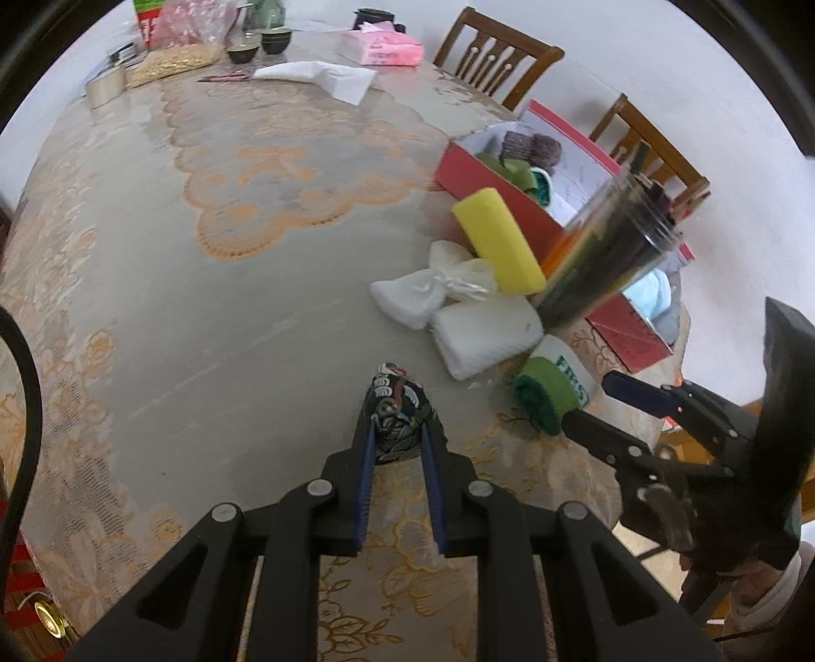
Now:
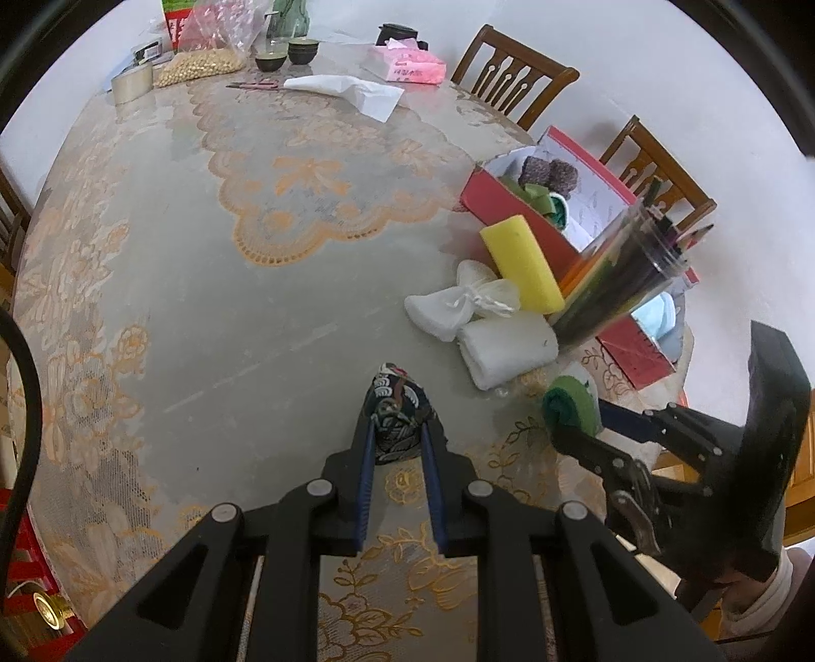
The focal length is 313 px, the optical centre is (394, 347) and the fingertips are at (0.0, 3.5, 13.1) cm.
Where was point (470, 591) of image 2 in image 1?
[452, 596]
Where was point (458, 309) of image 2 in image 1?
[427, 293]
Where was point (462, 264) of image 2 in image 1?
[433, 245]
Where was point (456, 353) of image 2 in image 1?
[428, 341]
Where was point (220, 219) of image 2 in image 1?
[184, 215]
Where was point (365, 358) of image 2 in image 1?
[328, 351]
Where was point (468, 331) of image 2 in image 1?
[440, 317]
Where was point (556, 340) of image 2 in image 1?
[540, 324]
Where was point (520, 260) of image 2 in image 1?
[494, 236]
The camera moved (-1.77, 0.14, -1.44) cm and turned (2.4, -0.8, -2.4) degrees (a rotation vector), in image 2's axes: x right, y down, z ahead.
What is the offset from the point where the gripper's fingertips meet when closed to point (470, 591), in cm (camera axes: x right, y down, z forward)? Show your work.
In image 1: (452, 596)
Lens distortion: large, but it has little effect on this depth
Corrected for the turn = (452, 596) rotated by (-2.4, 0.8, 2.4) degrees = (448, 621)
Disparity in y = 621 − 591 = 30 px
Pixels from centre = 621 − 347 = 274 px
Depth = (focal length × move down − pixels from centre × move ahead) ÷ disparity = (313 × 0.14 − 274 × (-1.44)) ÷ 30 = (43.82 − (-394.56)) ÷ 30 = 438.38 ÷ 30 = 14.6 cm
Right of the camera ≈ 4.7 cm
Down from the camera ≈ 15.2 cm
Offset = (right, down, depth) − fingertips = (4.7, 15.2, 14.6) − (0.0, 3.5, 13.1) = (4.7, 11.7, 1.5) cm
Between the fingers? no
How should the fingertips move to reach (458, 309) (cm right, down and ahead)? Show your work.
In image 1: (427, 293)
Lens distortion: small
Corrected for the turn = (427, 293) rotated by (-2.4, 0.8, 2.4) degrees = (433, 308)
Disparity in x = 433 − 458 = -25 px
Pixels from centre = 433 − 394 = 39 px
Depth = (focal length × move right − pixels from centre × move ahead) ÷ disparity = (313 × (-1.77) − 39 × (-1.44)) ÷ (-25) = (-554.01 − (-56.16)) ÷ (-25) = -497.85 ÷ (-25) = 19.9 cm
Right of the camera ≈ 4.2 cm
Down from the camera ≈ -2.5 cm
Offset = (right, down, depth) − fingertips = (4.2, -2.5, 19.9) − (0.0, 3.5, 13.1) = (4.2, -6.0, 6.8) cm
Between the fingers? no
